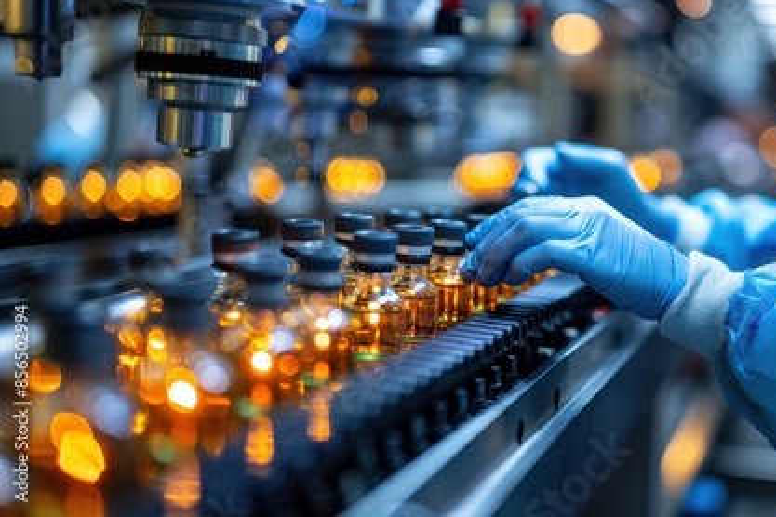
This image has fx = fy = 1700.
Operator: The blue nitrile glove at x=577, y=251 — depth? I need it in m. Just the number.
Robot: 1.31
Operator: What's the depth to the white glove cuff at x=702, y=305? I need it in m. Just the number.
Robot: 1.34
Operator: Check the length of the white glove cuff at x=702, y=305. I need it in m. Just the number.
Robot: 0.07
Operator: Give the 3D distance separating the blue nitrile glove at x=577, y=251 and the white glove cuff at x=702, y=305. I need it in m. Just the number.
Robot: 0.11
